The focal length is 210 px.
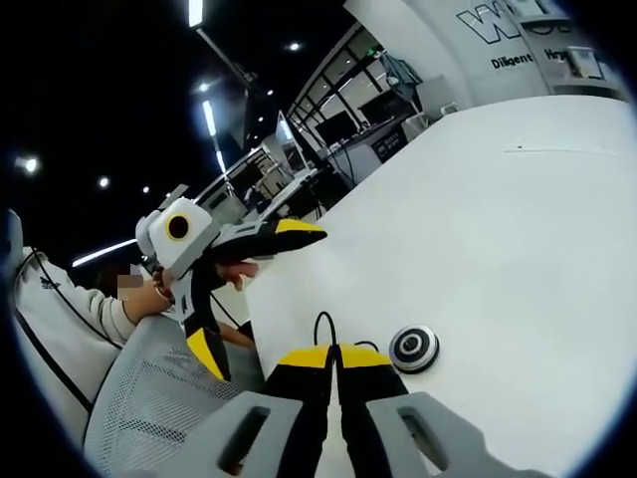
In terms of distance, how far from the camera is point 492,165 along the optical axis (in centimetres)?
28.1

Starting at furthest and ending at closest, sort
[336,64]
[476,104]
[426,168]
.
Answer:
[336,64]
[476,104]
[426,168]

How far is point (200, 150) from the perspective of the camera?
3518 mm

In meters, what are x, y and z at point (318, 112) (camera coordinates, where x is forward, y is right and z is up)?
(3.761, -0.179, 2.766)

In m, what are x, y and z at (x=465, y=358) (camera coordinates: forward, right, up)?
(0.124, 0.109, -0.089)

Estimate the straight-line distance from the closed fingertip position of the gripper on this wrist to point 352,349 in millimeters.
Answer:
33

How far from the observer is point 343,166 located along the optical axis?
2.295 metres

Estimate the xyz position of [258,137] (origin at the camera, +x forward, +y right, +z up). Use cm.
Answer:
(439.4, -165.6, 256.7)

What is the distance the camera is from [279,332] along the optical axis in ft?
1.013

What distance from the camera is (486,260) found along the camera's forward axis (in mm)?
177

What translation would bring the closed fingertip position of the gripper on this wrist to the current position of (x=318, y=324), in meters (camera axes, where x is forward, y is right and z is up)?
(0.142, -0.017, -0.043)

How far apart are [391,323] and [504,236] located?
163 mm

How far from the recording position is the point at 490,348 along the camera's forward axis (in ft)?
0.374

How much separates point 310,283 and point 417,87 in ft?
7.960

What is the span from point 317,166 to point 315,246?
0.357 metres

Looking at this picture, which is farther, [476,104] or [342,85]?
[342,85]

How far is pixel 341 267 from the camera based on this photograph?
350mm

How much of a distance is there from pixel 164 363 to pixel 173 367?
1.4 centimetres

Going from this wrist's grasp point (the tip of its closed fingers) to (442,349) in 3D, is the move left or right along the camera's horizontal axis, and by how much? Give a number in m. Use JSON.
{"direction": "right", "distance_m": 0.093}

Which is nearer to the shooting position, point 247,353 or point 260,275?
point 247,353

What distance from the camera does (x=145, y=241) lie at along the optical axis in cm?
17.1

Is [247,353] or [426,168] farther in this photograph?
[426,168]

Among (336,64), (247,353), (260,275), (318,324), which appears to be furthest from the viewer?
(336,64)

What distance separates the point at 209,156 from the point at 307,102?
8.160ft

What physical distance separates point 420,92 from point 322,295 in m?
2.427

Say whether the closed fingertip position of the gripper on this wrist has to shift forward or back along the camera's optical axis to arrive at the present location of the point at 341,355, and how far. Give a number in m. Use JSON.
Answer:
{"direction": "back", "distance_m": 0.036}

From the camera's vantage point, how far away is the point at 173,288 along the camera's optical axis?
18.0 centimetres
